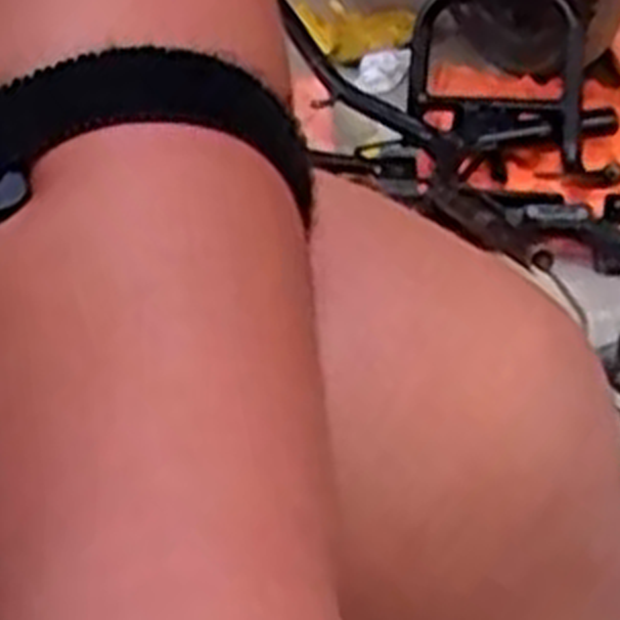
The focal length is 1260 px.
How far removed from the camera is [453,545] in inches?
11.00

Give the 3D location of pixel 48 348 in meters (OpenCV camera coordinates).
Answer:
(-0.039, 0.006, 0.190)

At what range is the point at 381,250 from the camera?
1.004ft

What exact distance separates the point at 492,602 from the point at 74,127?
0.463 feet

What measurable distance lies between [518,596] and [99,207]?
0.452ft

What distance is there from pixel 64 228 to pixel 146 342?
0.029m

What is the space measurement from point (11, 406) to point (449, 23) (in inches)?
48.47

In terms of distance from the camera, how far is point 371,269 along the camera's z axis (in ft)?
0.990

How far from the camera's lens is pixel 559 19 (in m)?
1.171

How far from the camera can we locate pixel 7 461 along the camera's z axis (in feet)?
0.610

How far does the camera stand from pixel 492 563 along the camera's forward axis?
28.1 centimetres

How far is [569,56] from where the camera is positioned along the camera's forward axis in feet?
3.900

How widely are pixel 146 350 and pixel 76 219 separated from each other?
3.1 centimetres

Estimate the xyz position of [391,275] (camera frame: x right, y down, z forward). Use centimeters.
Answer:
(1.9, -0.8, 30.0)

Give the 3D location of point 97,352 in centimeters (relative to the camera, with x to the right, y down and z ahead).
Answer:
(-3.2, 0.6, 18.9)

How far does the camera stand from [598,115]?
1.237 meters

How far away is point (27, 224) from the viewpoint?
0.215 m
